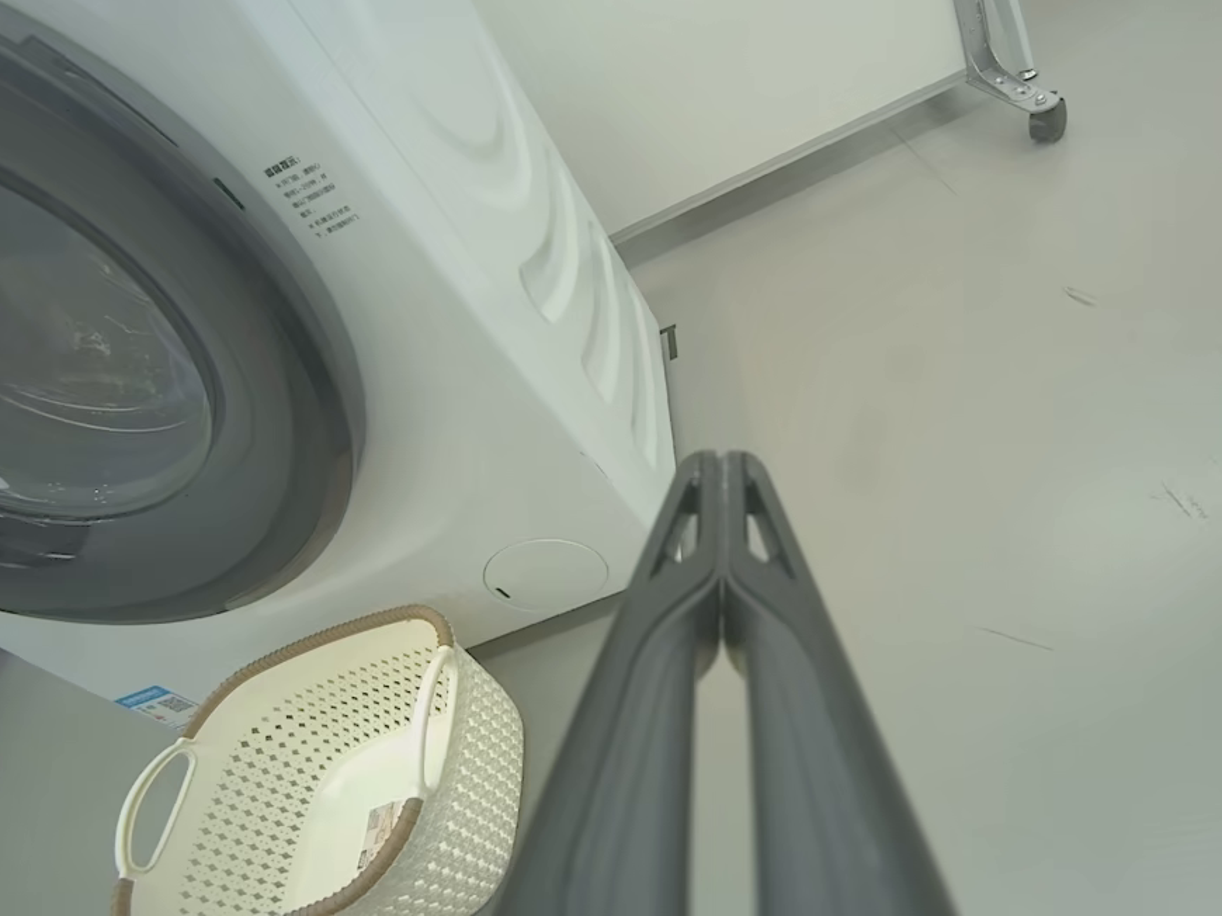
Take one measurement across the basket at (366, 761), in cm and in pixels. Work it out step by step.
Real size ≈ 31.3 cm
Edges: (152, 761), (521, 761)
Size in pixels = 521 - 152 = 369 px
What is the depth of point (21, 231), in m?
0.41
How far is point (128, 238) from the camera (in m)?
0.36
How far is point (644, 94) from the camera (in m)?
0.98
